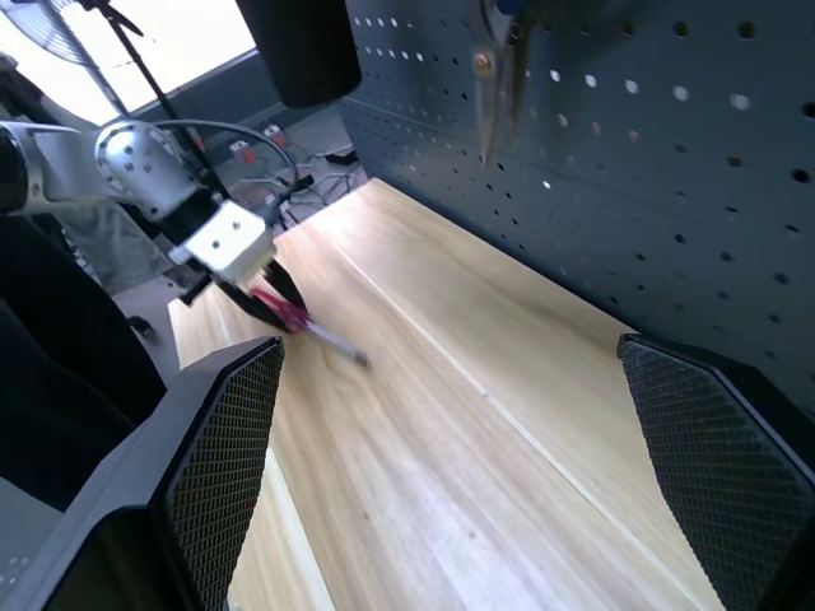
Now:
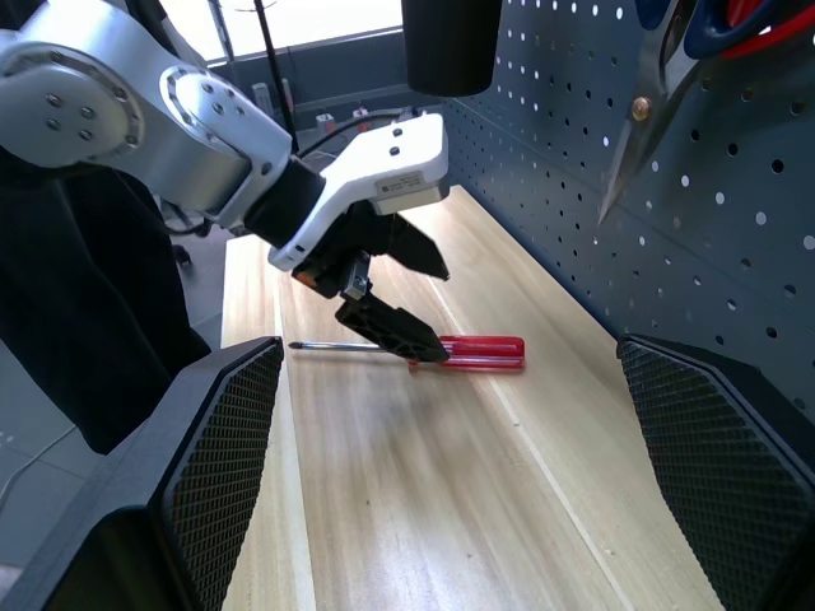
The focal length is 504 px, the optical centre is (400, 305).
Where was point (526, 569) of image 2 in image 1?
[527, 529]
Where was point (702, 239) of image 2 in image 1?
[594, 170]
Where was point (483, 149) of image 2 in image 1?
[384, 137]
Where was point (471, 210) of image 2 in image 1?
[392, 199]
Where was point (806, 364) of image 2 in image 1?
[716, 259]
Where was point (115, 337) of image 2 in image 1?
[92, 428]
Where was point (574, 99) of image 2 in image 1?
[445, 69]
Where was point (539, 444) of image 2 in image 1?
[510, 407]
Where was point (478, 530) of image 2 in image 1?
[474, 507]
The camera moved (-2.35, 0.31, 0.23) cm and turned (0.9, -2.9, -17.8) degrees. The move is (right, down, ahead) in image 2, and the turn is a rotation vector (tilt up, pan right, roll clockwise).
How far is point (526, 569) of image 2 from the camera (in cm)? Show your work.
Same point in image 1: (527, 529)
Lens distortion: small
Corrected for the turn = (527, 529) rotated by (-0.9, 2.9, 17.8) degrees = (477, 574)
Parallax in x = 477 - 526 = -49 px
Pixels from centre = 477 - 400 = 77 px
Depth = (focal length * move right - pixels from centre * move ahead) / parallax = (504 * (-2.35) - 77 * 0.23) / (-49) = (-1184.4 - 17.71) / (-49) = -1202.11 / (-49) = 24.5 cm
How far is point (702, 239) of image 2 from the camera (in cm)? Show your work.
Same point in image 1: (594, 170)
Lens distortion: small
Corrected for the turn = (594, 170) rotated by (-0.9, 2.9, 17.8) degrees = (655, 246)
Parallax in x = 655 - 702 = -47 px
Pixels from centre = 655 - 400 = 255 px
Depth = (focal length * move right - pixels from centre * move ahead) / parallax = (504 * (-2.35) - 255 * 0.23) / (-47) = (-1184.4 - 58.65) / (-47) = -1243.05 / (-47) = 26.4 cm
